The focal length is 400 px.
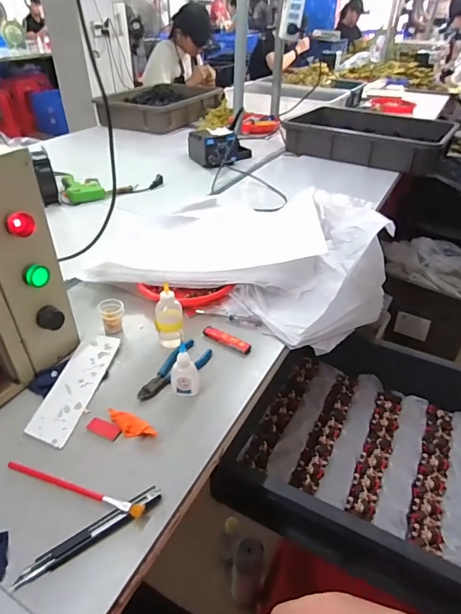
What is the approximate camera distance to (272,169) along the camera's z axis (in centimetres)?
143.7

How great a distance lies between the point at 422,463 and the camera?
695 millimetres

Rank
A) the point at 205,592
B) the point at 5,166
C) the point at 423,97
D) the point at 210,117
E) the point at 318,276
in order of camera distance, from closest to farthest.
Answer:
the point at 5,166, the point at 318,276, the point at 205,592, the point at 210,117, the point at 423,97

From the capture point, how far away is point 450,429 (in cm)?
75.0

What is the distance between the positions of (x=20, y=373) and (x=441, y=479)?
0.677 metres

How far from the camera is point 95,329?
2.080ft

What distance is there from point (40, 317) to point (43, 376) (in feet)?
0.279

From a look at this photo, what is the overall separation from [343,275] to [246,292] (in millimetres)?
169

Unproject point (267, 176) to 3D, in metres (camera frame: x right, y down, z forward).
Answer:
(0.129, -0.459, 1.437)

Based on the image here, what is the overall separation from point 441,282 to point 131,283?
4.495 feet

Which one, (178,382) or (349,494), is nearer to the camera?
(178,382)

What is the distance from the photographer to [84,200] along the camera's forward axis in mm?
1001

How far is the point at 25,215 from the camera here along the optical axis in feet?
1.454

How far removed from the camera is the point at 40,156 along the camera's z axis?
3.096 feet

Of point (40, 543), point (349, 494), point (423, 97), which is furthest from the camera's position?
point (423, 97)

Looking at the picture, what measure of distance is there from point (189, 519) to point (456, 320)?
1235 mm

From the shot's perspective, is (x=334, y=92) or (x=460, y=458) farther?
(x=334, y=92)

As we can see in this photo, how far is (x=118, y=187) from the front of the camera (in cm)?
106.2

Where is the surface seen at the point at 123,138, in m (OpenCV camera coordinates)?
(-0.373, -0.584, 1.414)

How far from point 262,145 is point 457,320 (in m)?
0.986

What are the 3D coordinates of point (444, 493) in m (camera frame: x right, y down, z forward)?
(0.352, 0.306, 0.650)

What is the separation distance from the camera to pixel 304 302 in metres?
0.646

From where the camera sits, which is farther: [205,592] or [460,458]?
[205,592]
